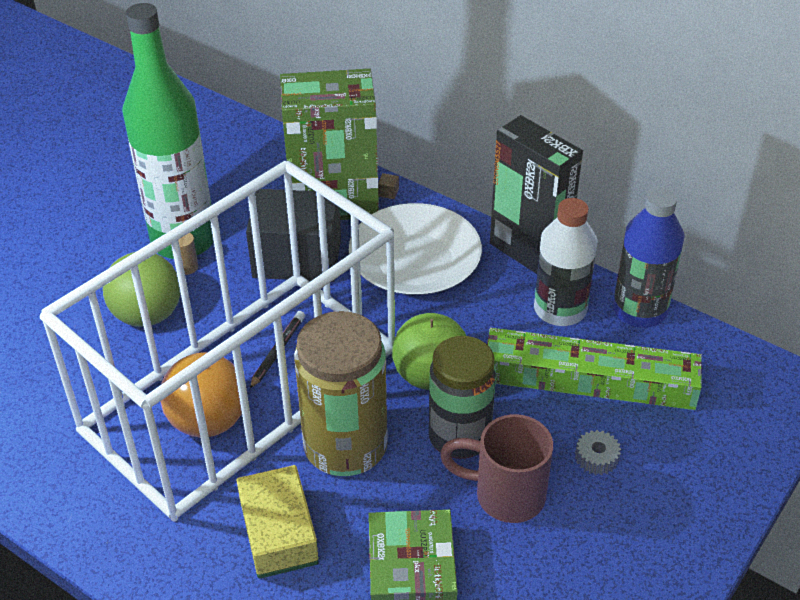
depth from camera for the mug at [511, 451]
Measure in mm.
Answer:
About 1140 millimeters.
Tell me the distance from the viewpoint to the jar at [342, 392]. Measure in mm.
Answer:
About 1059 millimeters.
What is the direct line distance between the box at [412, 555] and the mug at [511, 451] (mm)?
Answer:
About 149 millimeters.
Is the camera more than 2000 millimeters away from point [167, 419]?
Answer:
No.
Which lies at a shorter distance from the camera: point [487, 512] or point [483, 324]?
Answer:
Point [487, 512].
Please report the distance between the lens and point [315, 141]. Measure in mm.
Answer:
About 1325 millimeters.
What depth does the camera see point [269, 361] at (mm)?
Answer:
About 1246 millimeters.
